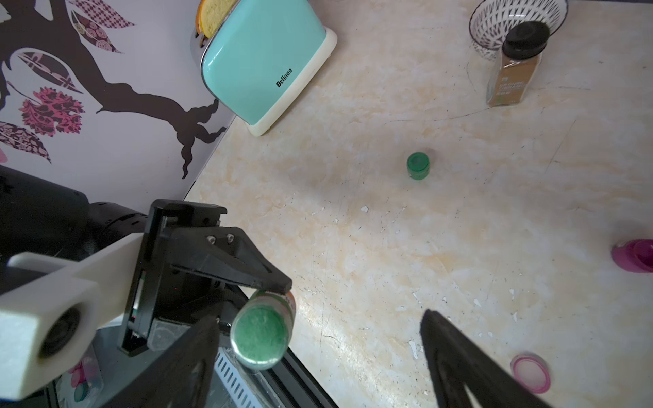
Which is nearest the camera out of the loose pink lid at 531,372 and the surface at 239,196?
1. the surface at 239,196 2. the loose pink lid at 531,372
2.
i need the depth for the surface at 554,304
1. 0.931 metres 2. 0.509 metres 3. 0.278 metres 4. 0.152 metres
3.
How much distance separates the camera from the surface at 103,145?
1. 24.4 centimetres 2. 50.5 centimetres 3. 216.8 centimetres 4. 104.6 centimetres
2.
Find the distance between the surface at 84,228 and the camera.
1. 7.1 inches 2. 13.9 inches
1.
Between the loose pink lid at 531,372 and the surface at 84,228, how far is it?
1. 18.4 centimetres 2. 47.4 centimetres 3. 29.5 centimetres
2.
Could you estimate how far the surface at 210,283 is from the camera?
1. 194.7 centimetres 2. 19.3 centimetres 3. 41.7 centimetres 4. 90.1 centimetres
2.
